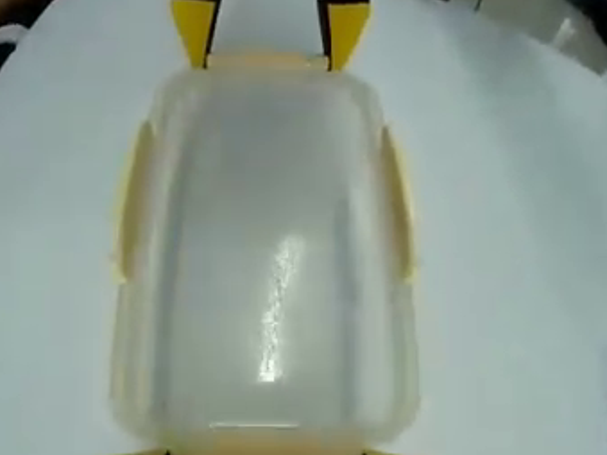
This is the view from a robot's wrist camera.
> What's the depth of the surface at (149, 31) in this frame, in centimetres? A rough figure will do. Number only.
30
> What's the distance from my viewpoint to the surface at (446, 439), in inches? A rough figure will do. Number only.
7
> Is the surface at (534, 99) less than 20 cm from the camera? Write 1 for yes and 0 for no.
0
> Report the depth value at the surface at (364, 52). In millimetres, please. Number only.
326
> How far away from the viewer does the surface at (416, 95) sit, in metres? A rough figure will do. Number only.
0.31
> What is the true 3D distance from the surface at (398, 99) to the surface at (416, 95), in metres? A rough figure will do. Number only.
0.02
